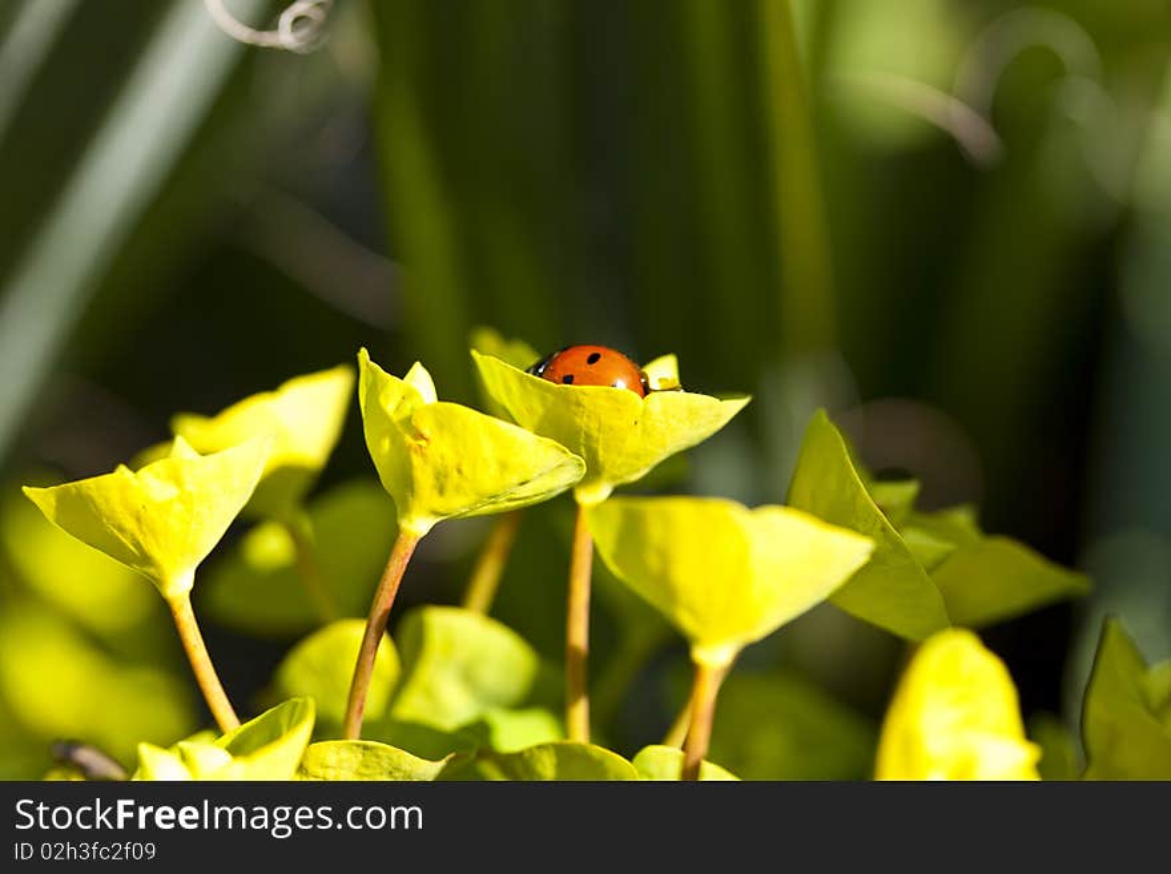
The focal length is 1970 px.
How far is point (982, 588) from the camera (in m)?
0.128
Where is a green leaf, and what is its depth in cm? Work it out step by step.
Position in the image: (724, 564)
Edge pixels: (596, 546), (846, 578)
Apparent size = sqrt((846 - 596)**2 + (578 - 546)**2) = 252 px
Real size ~ 1.3 cm
Distance = focal length * real size / apparent size = 1970 * 1.3 / 252 = 10.2 cm
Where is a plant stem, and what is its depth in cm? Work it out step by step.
Position in the image: (579, 629)
Edge pixels: (574, 738), (579, 504)
Apparent size = sqrt((579 - 574)**2 + (738 - 504)**2) = 234 px
Real size ~ 1.5 cm
Distance = focal length * real size / apparent size = 1970 * 1.5 / 234 = 12.6 cm
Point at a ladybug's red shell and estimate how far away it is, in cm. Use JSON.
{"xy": [591, 369], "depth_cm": 12.0}
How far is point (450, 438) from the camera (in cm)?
10.9
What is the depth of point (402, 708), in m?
0.132
